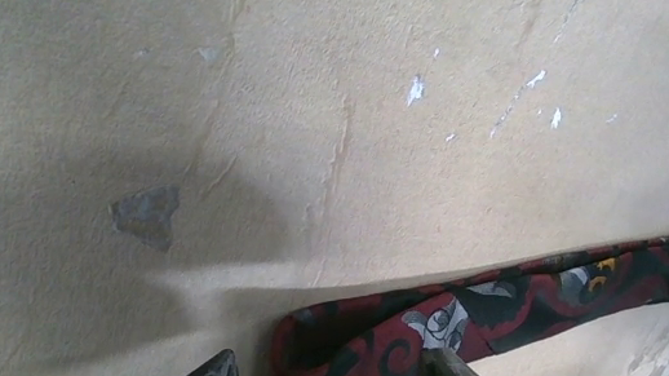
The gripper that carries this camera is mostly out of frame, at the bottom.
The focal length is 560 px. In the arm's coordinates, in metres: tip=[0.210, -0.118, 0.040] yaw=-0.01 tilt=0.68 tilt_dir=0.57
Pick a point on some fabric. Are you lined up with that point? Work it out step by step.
Fabric: at (349, 344)
Spot straight below the gripper: (282, 306)
Error right in the picture ≈ 0.014 m
Error up in the picture ≈ -0.010 m
Picture right, in the arm's axes = (cos(yaw), sin(yaw)) = (cos(-0.01), sin(-0.01)) = (1.000, -0.010)
Picture up, in the arm's axes = (-sin(yaw), cos(yaw)) = (0.010, 1.000)
Move = error right × picture right + error up × picture up = 0.014 × (1.000, -0.010) + (-0.010) × (0.010, 1.000) = (0.014, -0.010) m
New position = tip + move = (0.210, -0.118) + (0.014, -0.010) = (0.224, -0.128) m
Length of the move = √(0.014² + (-0.010)²) = 0.017 m
Lined up (within 0.02 m)? 0.017 < 0.02, so yes
